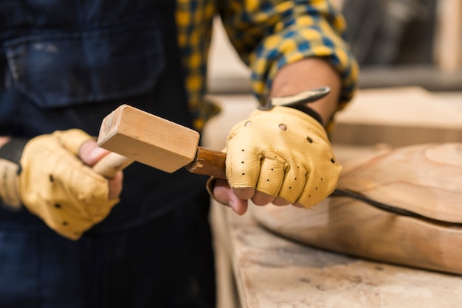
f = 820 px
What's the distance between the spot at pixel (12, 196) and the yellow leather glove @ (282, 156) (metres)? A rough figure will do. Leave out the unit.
0.29
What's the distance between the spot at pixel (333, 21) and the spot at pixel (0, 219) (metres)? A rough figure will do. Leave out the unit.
0.45
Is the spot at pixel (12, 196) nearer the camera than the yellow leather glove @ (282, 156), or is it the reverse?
yellow leather glove @ (282, 156)
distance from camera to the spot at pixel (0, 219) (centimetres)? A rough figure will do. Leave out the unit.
91
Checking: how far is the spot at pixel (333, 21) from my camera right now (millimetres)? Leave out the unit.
965
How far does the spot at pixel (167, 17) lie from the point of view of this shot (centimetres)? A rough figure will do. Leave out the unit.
92
